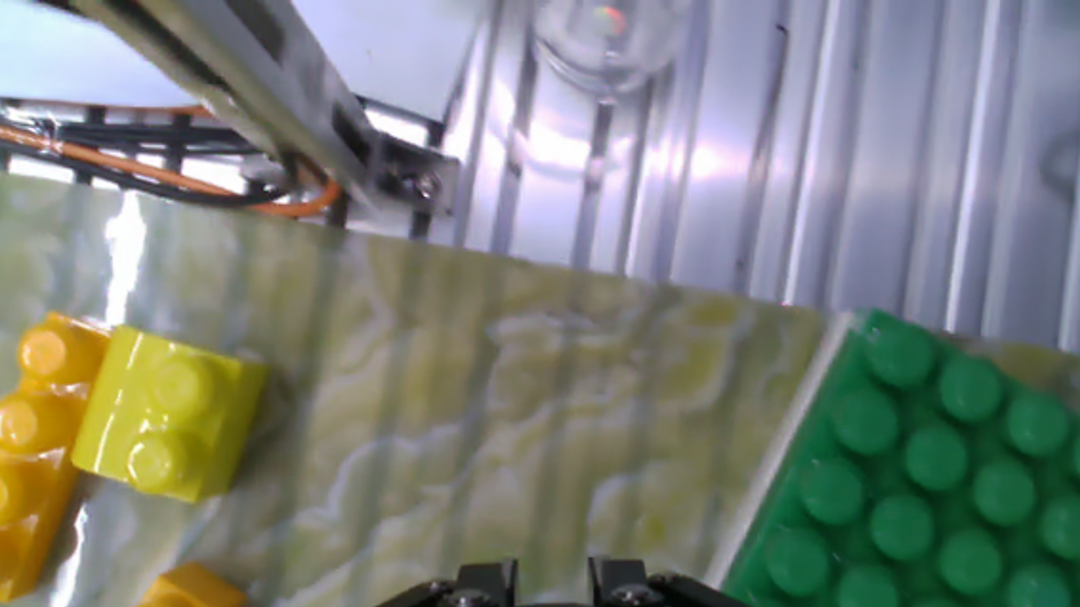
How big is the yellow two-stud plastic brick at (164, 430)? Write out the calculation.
True size: about 6.0 cm
Endpoints: (146, 492), (189, 347)
Size in pixels = sqrt((189 - 146)^2 + (492 - 347)^2) = 151 px
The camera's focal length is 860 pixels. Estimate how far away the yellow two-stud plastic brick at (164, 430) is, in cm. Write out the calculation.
Distance = focal length * true size / size in pixels = 860 * 6.0 / 151 = 34.2 cm
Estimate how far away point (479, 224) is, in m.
0.417
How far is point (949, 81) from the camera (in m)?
0.431
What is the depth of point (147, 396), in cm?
36.7
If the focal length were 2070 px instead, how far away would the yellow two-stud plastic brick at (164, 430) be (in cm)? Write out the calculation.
Distance = focal length * true size / size in pixels = 2070 * 6.0 / 151 = 82.3 cm
